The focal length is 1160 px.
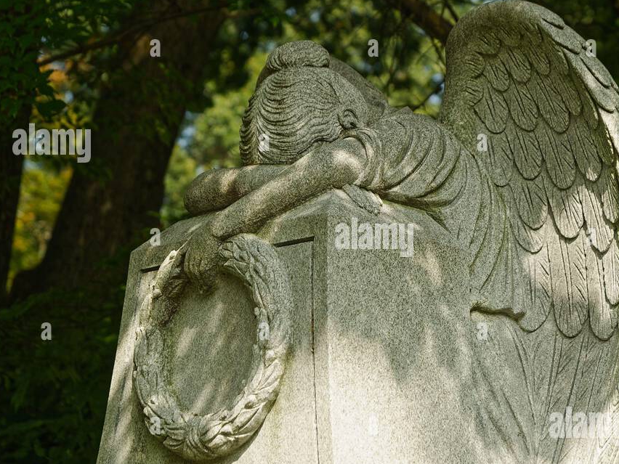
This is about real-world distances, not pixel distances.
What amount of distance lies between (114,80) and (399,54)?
224 cm

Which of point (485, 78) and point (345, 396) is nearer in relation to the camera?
point (345, 396)

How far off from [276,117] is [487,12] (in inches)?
38.4

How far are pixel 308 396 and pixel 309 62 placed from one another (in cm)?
149

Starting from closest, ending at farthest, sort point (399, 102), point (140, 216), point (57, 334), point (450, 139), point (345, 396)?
1. point (345, 396)
2. point (450, 139)
3. point (57, 334)
4. point (140, 216)
5. point (399, 102)

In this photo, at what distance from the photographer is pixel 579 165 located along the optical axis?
15.6 ft

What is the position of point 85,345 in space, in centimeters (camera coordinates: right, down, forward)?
(-146, 74, 764)

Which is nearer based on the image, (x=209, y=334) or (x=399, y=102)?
(x=209, y=334)

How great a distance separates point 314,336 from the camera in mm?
4124

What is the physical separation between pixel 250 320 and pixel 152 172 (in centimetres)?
538

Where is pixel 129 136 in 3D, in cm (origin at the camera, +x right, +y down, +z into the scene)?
(-144, -77, 945)

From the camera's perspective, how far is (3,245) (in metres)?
7.88

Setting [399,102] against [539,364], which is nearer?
[539,364]

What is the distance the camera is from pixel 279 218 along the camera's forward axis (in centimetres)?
440

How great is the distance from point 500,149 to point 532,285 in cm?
61

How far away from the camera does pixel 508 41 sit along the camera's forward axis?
4823mm

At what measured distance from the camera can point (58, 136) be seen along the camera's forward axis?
7.91 meters

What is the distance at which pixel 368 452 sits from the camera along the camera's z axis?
404cm

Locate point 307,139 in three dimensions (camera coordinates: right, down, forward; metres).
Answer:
(-0.01, -0.37, 4.69)

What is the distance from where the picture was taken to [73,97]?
8568mm

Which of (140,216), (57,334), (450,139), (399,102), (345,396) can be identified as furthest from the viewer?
(399,102)

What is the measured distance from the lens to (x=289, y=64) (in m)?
4.84

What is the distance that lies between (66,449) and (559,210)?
4052 millimetres
